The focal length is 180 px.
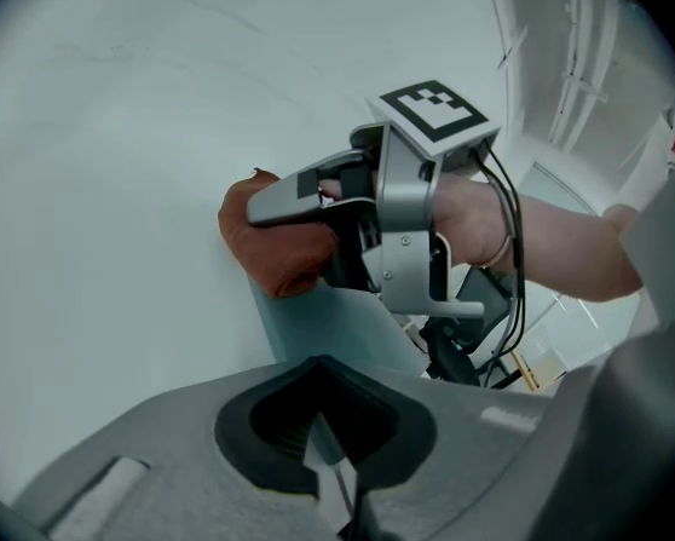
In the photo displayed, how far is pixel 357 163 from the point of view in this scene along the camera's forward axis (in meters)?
0.117

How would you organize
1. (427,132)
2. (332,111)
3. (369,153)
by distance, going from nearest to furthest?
(427,132) → (369,153) → (332,111)

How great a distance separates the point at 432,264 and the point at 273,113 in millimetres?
506

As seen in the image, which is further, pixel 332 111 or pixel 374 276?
pixel 332 111

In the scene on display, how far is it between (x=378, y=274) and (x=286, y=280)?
64 millimetres

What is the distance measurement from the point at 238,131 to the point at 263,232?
41.2 cm

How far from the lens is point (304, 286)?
13.6cm

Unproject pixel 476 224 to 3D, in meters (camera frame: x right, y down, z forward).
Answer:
(0.099, -0.032, 0.113)

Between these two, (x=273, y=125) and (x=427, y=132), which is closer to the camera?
(x=427, y=132)

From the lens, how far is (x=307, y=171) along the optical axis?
0.392 feet

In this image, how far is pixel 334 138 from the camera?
0.497 metres

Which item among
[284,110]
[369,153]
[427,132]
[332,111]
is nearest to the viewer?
[427,132]

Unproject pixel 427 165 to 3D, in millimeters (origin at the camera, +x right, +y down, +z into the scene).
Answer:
(55, -63, 96)

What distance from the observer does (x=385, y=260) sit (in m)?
0.113

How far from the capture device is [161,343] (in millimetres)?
77

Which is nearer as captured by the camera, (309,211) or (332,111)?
(309,211)

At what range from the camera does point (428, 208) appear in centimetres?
9.9

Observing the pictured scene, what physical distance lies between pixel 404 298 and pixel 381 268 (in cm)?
2.4

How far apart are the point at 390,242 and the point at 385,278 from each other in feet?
0.075

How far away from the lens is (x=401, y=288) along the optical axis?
113 mm

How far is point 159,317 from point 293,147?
0.530 m

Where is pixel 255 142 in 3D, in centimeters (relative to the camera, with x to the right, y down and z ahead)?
(-20.5, -33.1, 38.3)

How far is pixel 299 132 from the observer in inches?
16.83
